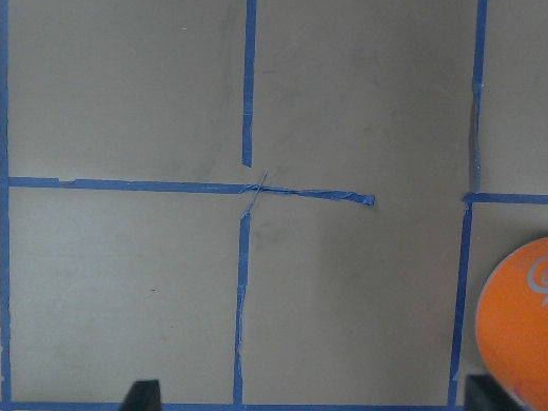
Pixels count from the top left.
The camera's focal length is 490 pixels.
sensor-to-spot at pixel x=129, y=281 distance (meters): 0.510
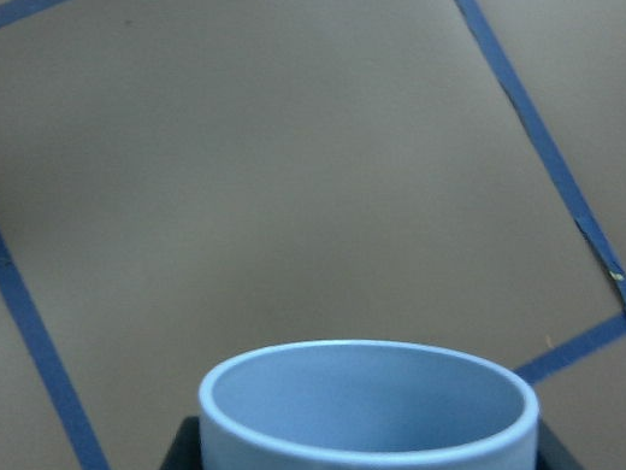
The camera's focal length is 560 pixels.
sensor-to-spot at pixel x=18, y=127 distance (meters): 0.236
